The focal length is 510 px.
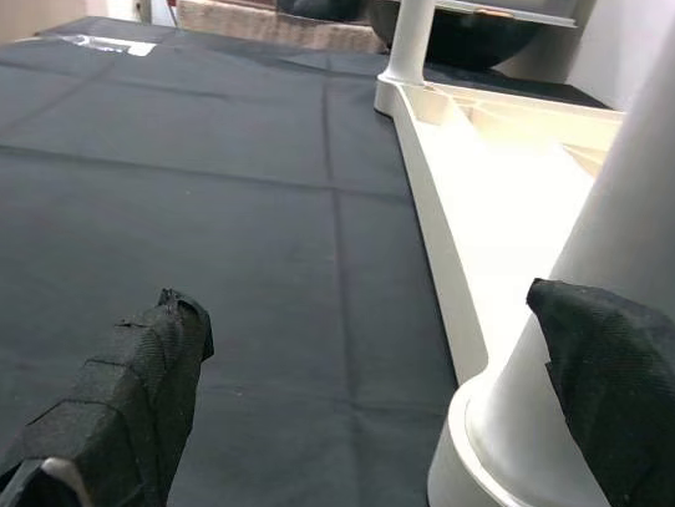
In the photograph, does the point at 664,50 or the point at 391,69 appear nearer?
the point at 664,50

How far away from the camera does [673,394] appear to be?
0.224 ft

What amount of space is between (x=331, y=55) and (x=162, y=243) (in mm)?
636

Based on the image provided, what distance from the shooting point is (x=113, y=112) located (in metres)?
0.478

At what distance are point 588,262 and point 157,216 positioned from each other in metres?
0.274

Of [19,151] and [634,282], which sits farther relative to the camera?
[19,151]

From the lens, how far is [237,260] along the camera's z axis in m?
0.298

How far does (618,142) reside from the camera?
0.118 m

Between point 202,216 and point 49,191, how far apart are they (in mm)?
102

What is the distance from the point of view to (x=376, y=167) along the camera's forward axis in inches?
17.96

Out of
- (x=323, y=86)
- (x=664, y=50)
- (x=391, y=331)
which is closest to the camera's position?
(x=664, y=50)

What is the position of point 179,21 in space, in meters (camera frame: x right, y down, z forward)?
(-0.307, -0.452, 0.990)

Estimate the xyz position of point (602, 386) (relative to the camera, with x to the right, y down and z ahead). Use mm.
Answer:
(43, 21, 82)

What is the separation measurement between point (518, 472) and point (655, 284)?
0.064 metres

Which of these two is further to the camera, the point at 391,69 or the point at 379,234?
the point at 391,69

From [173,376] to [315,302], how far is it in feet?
0.631

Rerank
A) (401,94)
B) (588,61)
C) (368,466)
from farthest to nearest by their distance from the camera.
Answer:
(588,61), (401,94), (368,466)

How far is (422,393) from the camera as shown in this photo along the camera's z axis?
0.748 feet

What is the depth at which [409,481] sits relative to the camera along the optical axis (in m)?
0.186

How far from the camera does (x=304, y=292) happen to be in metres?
0.281

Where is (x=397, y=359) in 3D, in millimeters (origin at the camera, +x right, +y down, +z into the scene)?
(29, 51, 245)

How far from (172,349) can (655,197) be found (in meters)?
0.102

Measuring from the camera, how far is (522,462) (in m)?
0.140
